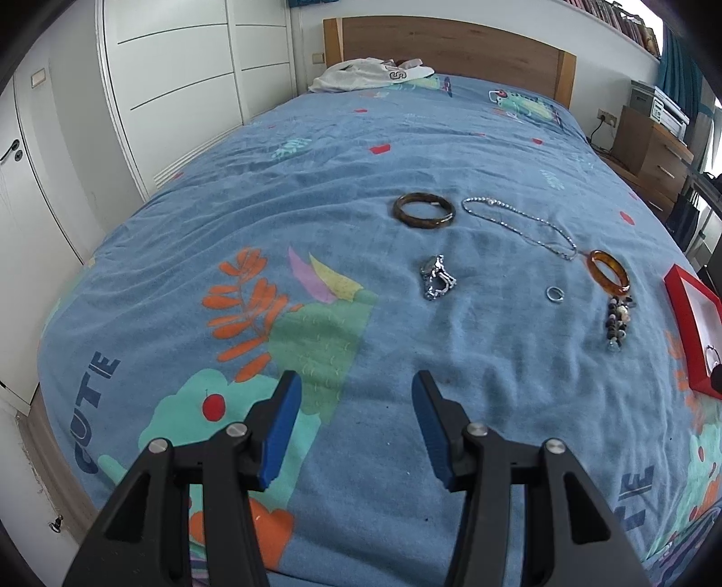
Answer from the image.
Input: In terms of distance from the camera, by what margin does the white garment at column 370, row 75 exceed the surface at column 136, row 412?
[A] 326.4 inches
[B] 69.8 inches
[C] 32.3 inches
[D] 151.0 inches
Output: C
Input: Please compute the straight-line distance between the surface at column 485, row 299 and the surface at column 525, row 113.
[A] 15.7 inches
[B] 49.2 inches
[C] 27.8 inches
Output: B
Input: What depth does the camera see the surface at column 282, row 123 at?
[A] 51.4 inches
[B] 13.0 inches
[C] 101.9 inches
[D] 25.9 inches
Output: D
